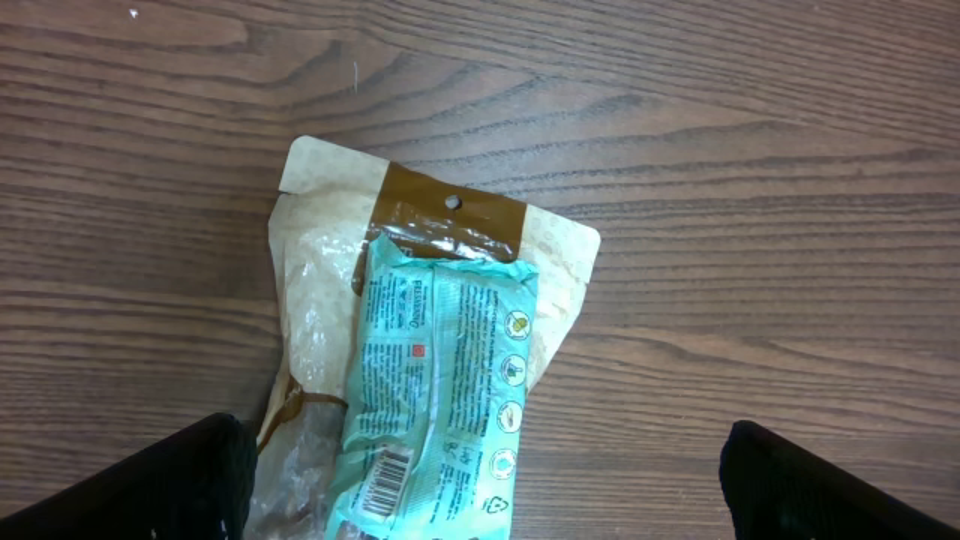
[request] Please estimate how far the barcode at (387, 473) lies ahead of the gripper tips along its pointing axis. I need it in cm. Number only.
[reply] 7.0
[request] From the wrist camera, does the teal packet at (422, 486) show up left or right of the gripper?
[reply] left
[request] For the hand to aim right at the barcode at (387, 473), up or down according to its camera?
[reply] down
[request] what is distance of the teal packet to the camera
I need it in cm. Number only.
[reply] 19.7
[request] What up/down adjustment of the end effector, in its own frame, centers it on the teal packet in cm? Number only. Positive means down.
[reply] 9.3
